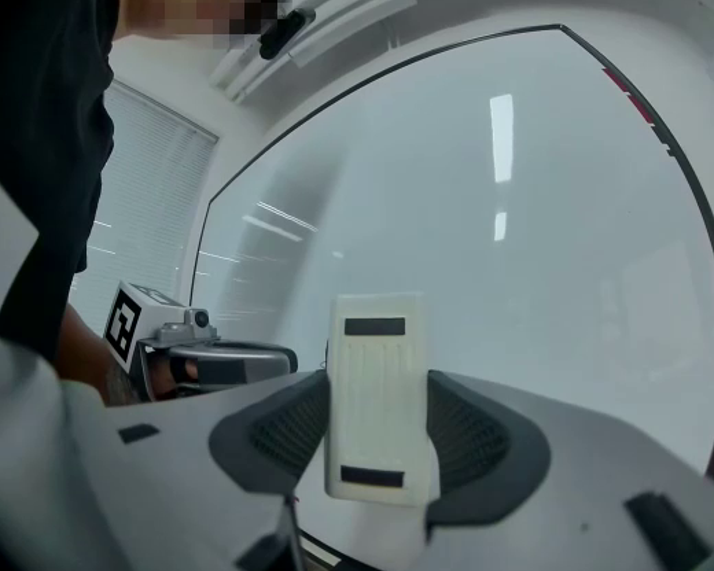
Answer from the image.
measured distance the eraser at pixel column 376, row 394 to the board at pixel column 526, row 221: 20.3 cm
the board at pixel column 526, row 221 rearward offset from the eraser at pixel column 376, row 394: 6.5 cm
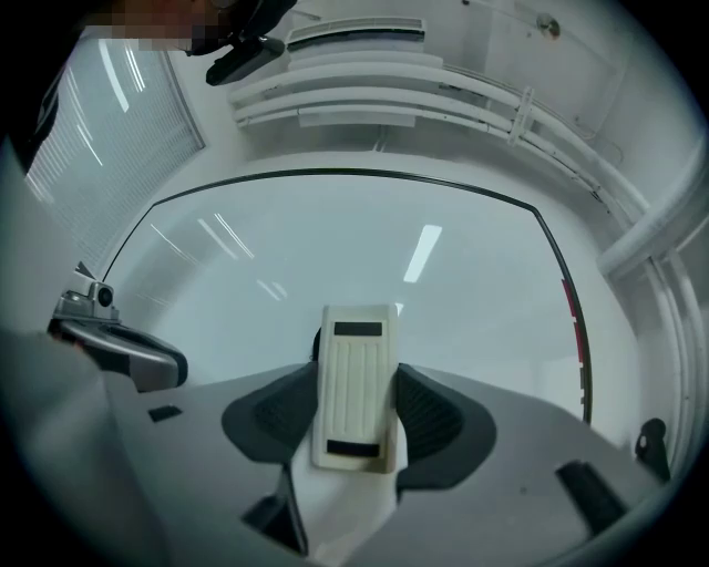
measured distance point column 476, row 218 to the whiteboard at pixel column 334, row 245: 20.7 cm
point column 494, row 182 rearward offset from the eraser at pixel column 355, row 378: 71.1 cm
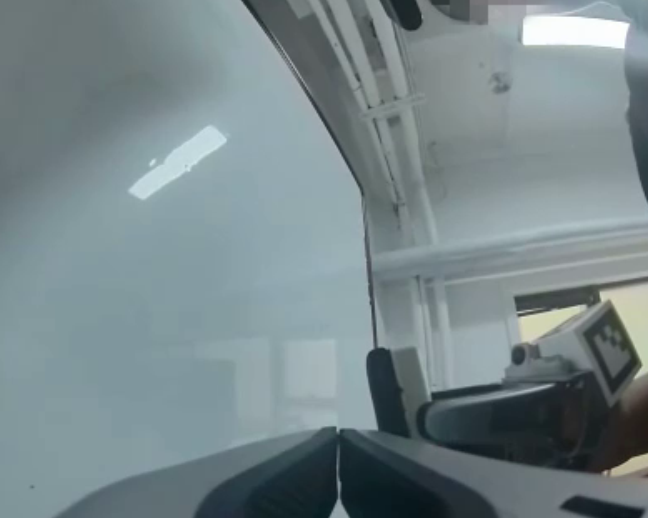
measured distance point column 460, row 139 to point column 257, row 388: 295.2 cm
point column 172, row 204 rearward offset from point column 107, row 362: 6.1 cm
